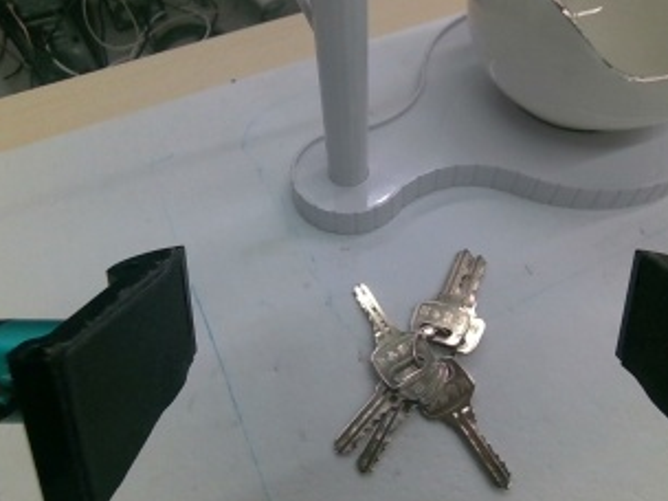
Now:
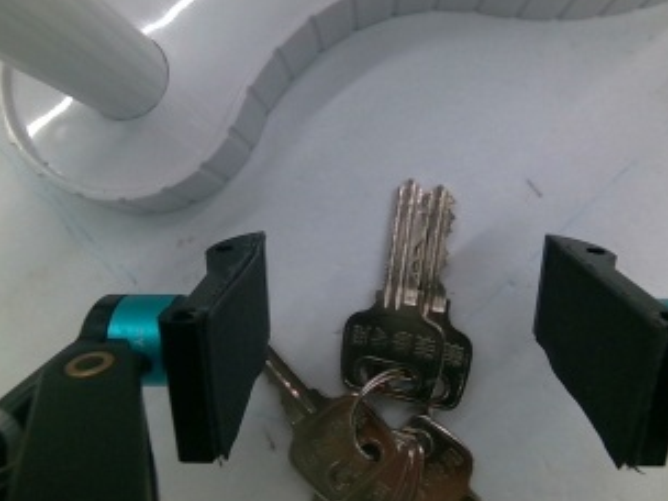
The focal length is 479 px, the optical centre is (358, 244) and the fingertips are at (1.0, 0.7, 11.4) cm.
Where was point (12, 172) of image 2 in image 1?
[271, 198]
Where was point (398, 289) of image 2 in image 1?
[451, 290]
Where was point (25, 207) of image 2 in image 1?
[270, 216]
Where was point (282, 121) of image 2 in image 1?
[409, 211]
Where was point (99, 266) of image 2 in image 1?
[298, 248]
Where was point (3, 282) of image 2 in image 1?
[247, 243]
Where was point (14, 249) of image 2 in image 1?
[258, 230]
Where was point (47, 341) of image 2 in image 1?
[258, 275]
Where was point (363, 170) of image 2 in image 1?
[443, 240]
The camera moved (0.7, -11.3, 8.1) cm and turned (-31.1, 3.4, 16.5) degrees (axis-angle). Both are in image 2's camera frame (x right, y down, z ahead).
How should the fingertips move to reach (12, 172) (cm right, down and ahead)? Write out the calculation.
Match in image 1: (271, 198)
Lens distortion: small
Without the rotation = (271, 198) rotated by (31.1, -3.4, -16.5) degrees = (163, -68)
Disparity in y = -68 - 172 = -240 px
Pixels from centre = -68 - 244 = -312 px
Depth = (focal length * move down - pixels from centre * move ahead) / disparity = (479 * (-11.3) - (-312) * 8.1) / (-240) = (-5412.7 - (-2527.2)) / (-240) = -2885.5 / (-240) = 12.0 cm
Right of the camera = (x - centre x) * depth / focal length = (12 - 358) * 12.0 / 479 = -8.7 cm
Down from the camera = (y - centre y) * depth / focal length = (172 - 244) * 12.0 / 479 = -1.8 cm
Offset = (right, down, depth) - fingertips = (-8.7, -1.8, 12.0) - (1.0, 0.7, 11.4) = (-9.7, -2.5, 0.6) cm
If I closed now, would that point be between the fingertips? no
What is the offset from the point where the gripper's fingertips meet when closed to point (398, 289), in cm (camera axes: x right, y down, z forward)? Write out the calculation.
Match in image 1: (451, 290)
Lens distortion: small
Without the rotation = (451, 290) rotated by (31.1, -3.4, -16.5) degrees = (400, -10)
Disparity in y = -10 - 289 = -299 px
Pixels from centre = -10 - 244 = -254 px
Depth = (focal length * move down - pixels from centre * move ahead) / disparity = (479 * (-11.3) - (-254) * 8.1) / (-299) = (-5412.7 - (-2057.4)) / (-299) = -3355.3 / (-299) = 11.2 cm
Right of the camera = (x - centre x) * depth / focal length = (398 - 358) * 11.2 / 479 = 0.9 cm
Down from the camera = (y - centre y) * depth / focal length = (289 - 244) * 11.2 / 479 = 1.1 cm
Offset = (right, down, depth) - fingertips = (0.9, 1.1, 11.2) - (1.0, 0.7, 11.4) = (-0.1, 0.4, -0.2) cm
If I closed now, would that point be between the fingertips? yes
